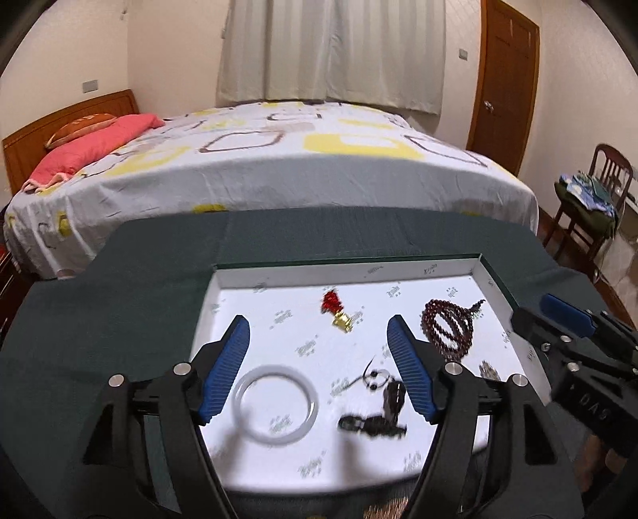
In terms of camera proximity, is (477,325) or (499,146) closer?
(477,325)

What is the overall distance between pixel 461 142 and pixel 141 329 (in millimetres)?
2337

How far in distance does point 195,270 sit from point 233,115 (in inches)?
42.99

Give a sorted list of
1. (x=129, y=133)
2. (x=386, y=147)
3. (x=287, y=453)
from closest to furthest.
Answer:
(x=287, y=453) < (x=386, y=147) < (x=129, y=133)

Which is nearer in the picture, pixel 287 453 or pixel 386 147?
pixel 287 453

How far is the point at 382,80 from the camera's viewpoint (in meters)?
1.34

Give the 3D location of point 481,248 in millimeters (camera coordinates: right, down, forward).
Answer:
(273, -15, 351)

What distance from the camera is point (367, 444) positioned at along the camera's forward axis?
14.3 centimetres

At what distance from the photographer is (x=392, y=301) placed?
9.97 inches

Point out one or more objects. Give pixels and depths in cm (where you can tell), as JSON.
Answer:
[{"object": "bed", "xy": [259, 167], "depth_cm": 43.1}, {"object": "dark red bead necklace", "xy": [448, 329]}, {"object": "white-lined tray", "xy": [347, 273], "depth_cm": 26.4}, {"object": "white bangle", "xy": [277, 403]}, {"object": "wooden door", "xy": [502, 84]}]

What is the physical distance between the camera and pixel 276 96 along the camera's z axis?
4.653 feet

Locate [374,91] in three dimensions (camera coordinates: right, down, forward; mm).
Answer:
(384, -1153, 1397)

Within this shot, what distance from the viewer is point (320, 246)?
1.160 ft

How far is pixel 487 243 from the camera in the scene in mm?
368

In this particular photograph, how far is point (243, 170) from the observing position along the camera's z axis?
1.414 feet

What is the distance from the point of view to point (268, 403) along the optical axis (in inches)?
6.60

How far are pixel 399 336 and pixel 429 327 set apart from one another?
14.5 centimetres

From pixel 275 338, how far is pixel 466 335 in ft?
0.63
